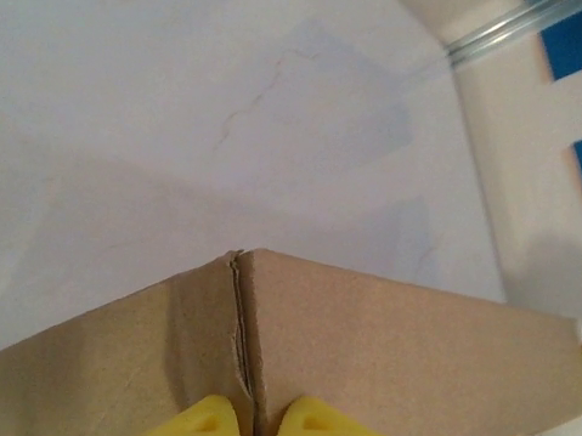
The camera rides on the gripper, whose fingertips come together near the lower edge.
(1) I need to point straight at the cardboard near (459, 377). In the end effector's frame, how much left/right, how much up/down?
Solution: right by 2.5 inches, down by 1.2 inches
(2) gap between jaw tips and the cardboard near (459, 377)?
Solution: 3.4 inches
